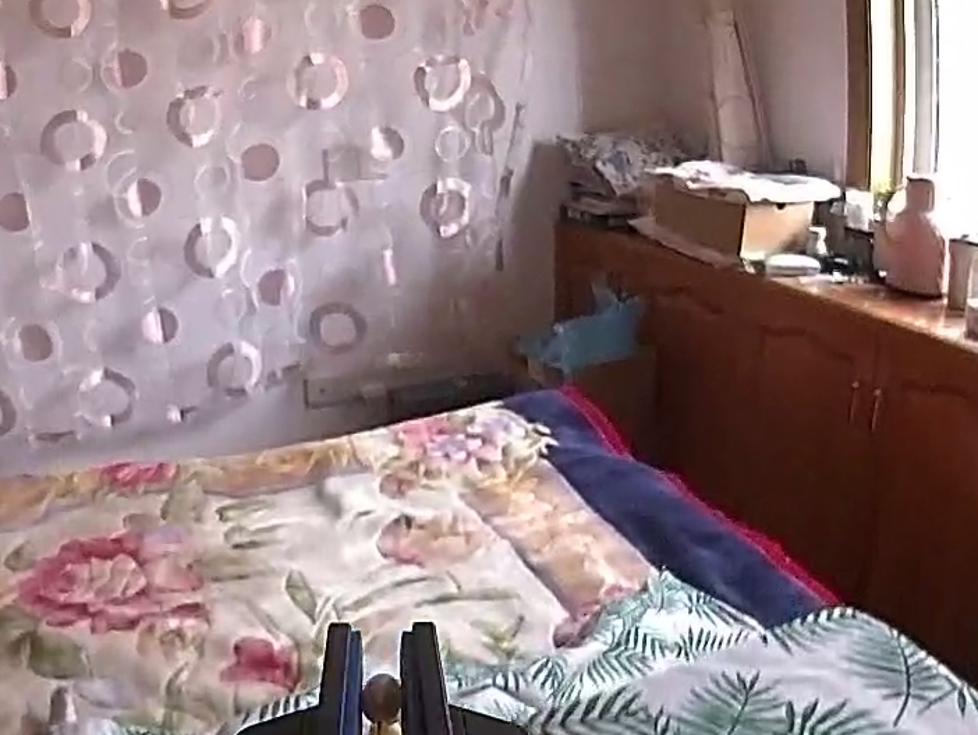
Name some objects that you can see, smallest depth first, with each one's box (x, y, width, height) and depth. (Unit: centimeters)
pink vase: [875, 174, 72, 124]; 148.6 cm
cardboard box: [646, 166, 191, 93]; 177.1 cm
blue plastic bag: [518, 280, 127, 98]; 199.2 cm

